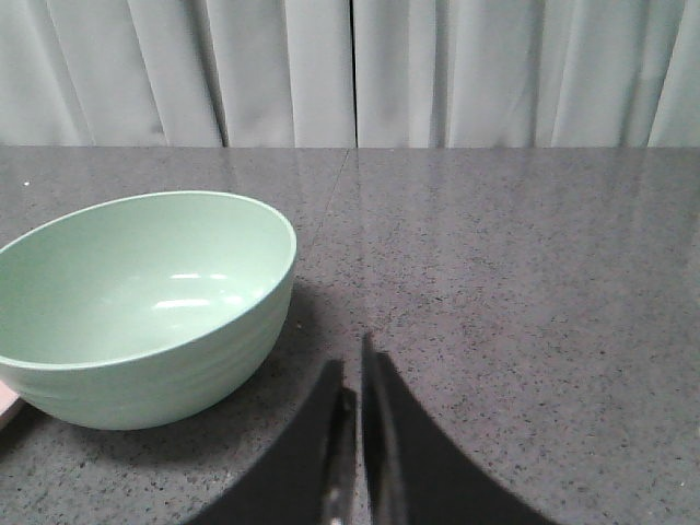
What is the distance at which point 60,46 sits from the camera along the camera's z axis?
0.75 metres

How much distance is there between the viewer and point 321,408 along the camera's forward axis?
0.294 feet

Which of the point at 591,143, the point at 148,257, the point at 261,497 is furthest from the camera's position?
the point at 591,143

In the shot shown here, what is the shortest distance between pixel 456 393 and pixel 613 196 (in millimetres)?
356

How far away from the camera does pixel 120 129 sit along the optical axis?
0.81 metres

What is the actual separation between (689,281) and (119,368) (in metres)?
0.44

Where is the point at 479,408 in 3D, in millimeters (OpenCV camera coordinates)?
(85, 101, 346)

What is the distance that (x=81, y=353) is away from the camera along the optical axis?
1.239 feet

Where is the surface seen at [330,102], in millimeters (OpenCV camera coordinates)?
(-22, -206, 754)

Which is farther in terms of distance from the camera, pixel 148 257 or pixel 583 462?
pixel 148 257

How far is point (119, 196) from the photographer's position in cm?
64.5

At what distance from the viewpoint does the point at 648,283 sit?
1.487 feet

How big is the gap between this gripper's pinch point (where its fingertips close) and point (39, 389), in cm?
22.3

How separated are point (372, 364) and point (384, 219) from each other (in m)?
0.47

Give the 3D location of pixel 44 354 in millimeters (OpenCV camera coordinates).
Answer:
(-196, 68, 353)

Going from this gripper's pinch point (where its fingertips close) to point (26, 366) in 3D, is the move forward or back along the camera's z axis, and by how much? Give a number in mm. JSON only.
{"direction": "forward", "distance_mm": 141}

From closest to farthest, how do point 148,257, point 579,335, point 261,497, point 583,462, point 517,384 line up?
point 261,497 → point 583,462 → point 517,384 → point 579,335 → point 148,257

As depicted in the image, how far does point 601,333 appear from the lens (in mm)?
402

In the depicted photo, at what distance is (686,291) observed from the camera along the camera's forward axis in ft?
1.45

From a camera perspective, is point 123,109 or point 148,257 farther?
point 123,109

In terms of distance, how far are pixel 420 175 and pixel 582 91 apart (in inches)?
9.15

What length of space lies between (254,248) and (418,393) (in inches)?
6.32

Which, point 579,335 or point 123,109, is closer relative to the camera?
point 579,335

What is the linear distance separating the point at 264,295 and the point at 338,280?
0.19 m

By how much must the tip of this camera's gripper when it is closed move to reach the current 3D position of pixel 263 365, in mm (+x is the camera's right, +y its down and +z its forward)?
(-63, 51, 271)

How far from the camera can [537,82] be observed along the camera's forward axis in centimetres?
68.6

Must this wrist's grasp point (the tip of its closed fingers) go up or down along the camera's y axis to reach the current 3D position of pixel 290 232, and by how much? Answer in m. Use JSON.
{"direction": "up", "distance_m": 0.043}
